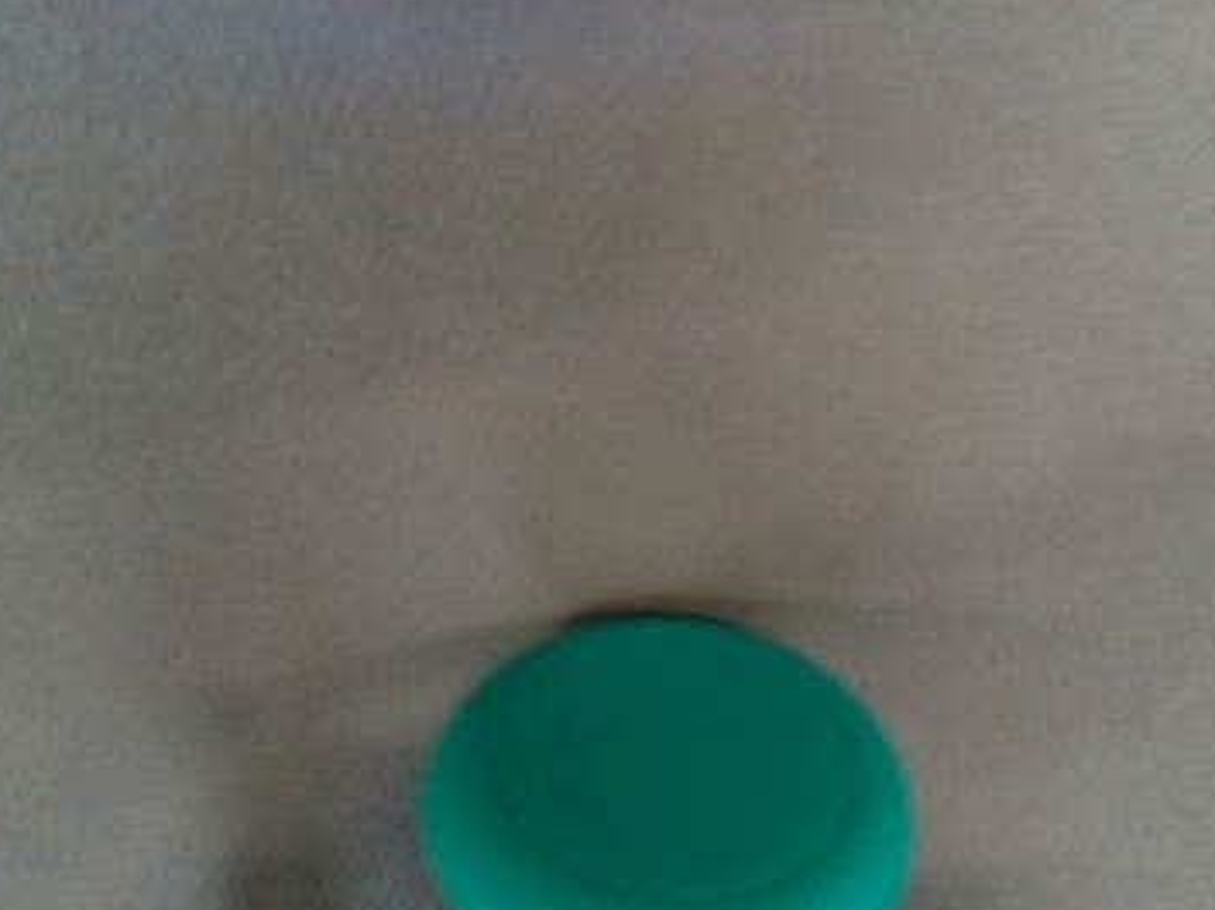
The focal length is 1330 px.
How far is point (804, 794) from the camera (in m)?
0.105
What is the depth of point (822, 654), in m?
0.123
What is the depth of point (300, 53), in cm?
9.3
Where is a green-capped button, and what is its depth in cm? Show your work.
Position in the image: (664, 801)
Edge pixels: (423, 812), (911, 812)
Apparent size = 911 - 423 = 488 px
Actual size ~ 3.9 cm
Distance = focal length * actual size / apparent size = 1330 * 3.9 / 488 = 10.6 cm
